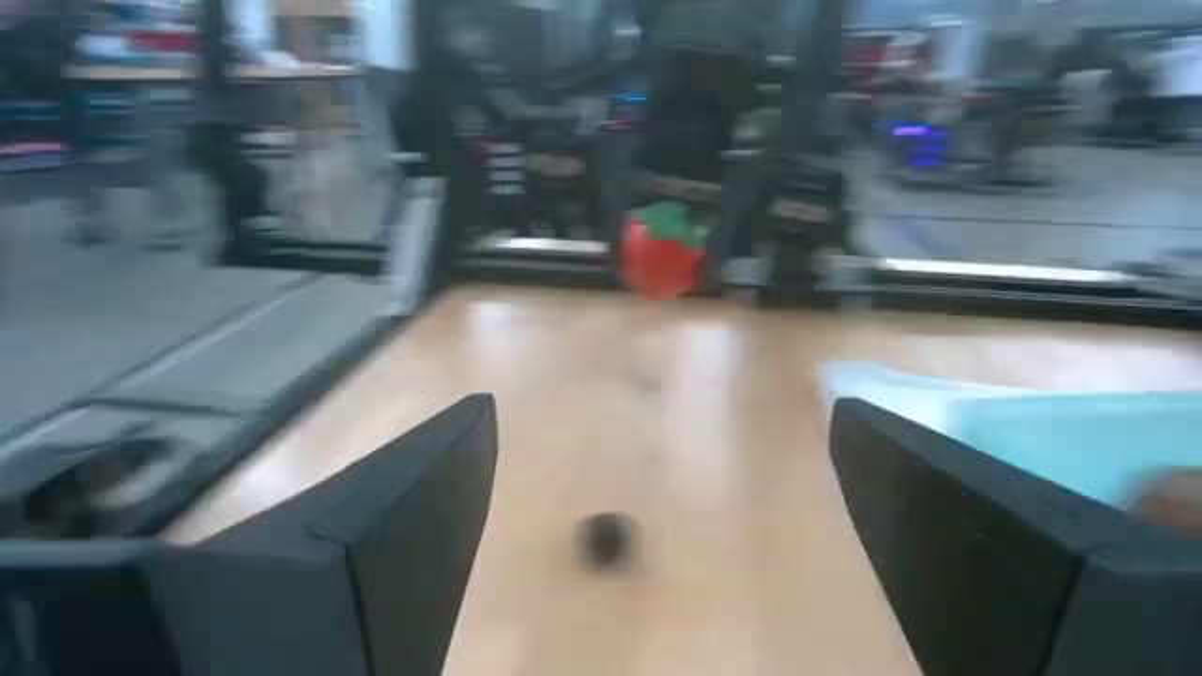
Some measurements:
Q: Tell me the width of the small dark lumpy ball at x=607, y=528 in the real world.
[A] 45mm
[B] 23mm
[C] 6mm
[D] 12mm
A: [B] 23mm
